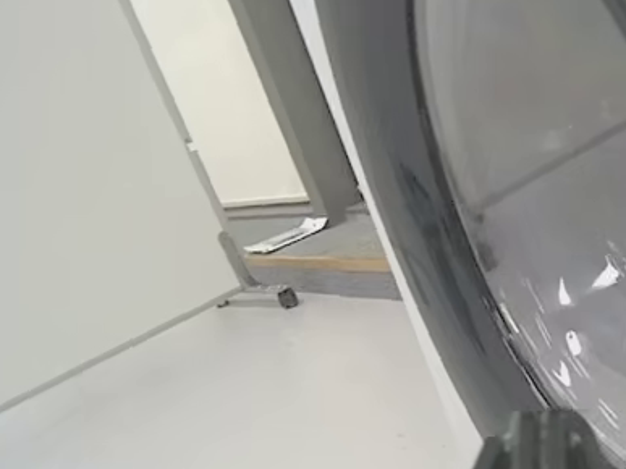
The spot at pixel (245, 442) — depth? Round it. Spell it out.
=> five feet
Give me the range from the camera to the spot at pixel (240, 139). Round it. Spell it out.
=> eight feet
Camera distance of the spot at pixel (241, 306)? Round it. Spell it out.
=> eight feet
Distance from camera: which is greater, the spot at pixel (193, 233) or the spot at pixel (303, 447)?
=> the spot at pixel (193, 233)
Next, the distance between the spot at pixel (376, 317) and the spot at pixel (240, 139). Round it. Spell it out.
=> three feet
What's the depth of the spot at pixel (376, 317) in this frame? Round it. Spell it out.
=> six feet
Say the depth of the spot at pixel (50, 59). Round it. Spell it out.
=> seven feet
